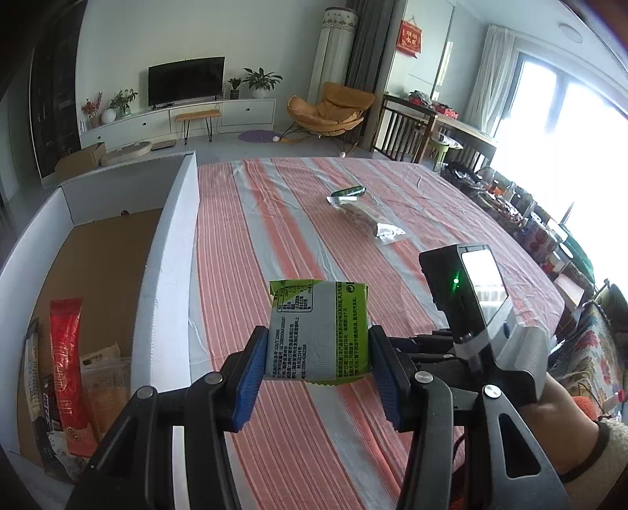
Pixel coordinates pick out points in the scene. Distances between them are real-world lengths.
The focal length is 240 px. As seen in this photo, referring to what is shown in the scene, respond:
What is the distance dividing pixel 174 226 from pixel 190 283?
0.091m

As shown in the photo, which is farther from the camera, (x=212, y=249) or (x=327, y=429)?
(x=212, y=249)

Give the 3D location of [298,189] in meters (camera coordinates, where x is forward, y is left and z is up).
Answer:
(0.484, 0.041, 0.167)

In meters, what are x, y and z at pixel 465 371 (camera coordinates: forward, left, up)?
(0.124, -0.095, -0.065)

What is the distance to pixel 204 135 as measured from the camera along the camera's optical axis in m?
2.145

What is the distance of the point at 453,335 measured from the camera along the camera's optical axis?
5.25 inches

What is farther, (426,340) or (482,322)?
(426,340)

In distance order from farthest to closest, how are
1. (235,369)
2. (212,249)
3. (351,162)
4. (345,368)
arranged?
(351,162), (212,249), (345,368), (235,369)

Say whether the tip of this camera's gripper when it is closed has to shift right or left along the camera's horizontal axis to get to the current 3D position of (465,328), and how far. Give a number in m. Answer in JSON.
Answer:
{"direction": "right", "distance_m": 0.091}

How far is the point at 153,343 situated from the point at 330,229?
328 mm

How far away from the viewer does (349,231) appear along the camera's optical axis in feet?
1.341

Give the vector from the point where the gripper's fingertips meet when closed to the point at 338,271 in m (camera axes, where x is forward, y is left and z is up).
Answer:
(0.207, -0.030, 0.031)

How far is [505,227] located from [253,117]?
2.635 metres

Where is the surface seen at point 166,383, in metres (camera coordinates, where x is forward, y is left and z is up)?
(0.129, 0.104, -0.079)

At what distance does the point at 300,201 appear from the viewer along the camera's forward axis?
45.4 cm

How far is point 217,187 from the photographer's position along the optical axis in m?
0.449

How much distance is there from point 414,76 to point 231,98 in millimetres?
2055

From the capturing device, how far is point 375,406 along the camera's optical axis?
212 millimetres

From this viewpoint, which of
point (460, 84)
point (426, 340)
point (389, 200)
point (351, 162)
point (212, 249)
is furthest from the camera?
point (460, 84)

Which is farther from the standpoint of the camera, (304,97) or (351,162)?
(304,97)

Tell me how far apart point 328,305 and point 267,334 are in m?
0.033

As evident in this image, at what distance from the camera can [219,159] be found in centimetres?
173.9

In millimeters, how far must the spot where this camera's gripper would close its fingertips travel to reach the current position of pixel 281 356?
30

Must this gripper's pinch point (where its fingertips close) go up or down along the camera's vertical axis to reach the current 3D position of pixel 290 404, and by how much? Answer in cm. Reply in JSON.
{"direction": "down", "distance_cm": 9.3}

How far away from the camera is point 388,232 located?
0.397 meters

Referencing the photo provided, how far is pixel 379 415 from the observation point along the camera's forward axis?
0.205 m

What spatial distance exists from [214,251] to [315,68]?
284.8 centimetres
